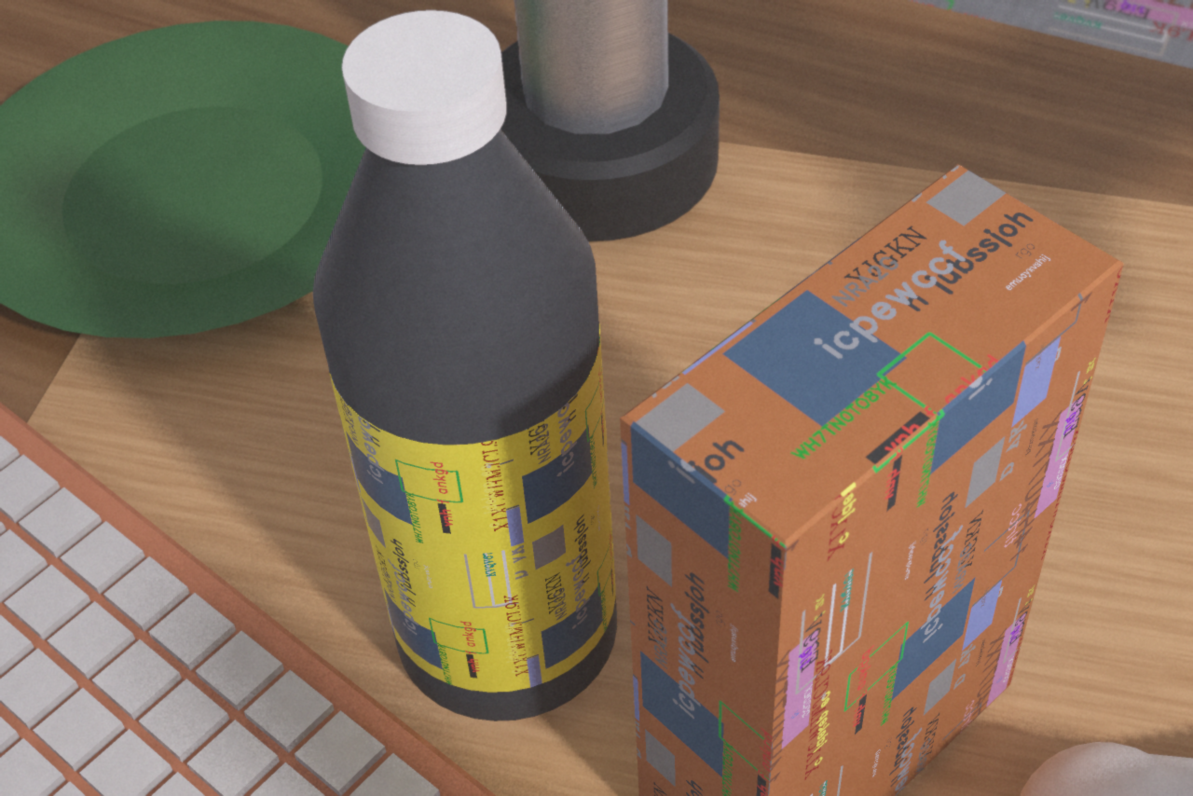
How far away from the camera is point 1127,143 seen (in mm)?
589

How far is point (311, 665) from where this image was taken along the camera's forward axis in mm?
449

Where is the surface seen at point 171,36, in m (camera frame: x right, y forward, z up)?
(-0.155, 0.625, 0.131)

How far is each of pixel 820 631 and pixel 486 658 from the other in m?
0.125

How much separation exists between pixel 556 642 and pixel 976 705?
0.357ft

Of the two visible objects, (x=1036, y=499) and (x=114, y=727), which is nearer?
(x=1036, y=499)

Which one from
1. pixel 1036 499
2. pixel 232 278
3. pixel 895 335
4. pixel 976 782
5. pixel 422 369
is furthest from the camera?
pixel 232 278

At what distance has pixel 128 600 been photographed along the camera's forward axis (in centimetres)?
46.2

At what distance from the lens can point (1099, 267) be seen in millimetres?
331

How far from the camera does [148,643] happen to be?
456 millimetres

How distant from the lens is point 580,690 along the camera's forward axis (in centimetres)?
45.6

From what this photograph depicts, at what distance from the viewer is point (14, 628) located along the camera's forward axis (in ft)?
1.500

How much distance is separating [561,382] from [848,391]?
7.4 cm

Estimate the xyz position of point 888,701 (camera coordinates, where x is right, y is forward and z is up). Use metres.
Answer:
(0.065, 0.383, -0.068)

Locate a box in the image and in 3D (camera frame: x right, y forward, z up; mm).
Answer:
(857, 502), at (46, 304, -19)

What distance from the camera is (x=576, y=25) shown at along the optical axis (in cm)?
51.7

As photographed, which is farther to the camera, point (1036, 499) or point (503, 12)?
point (503, 12)

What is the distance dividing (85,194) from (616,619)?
0.831ft
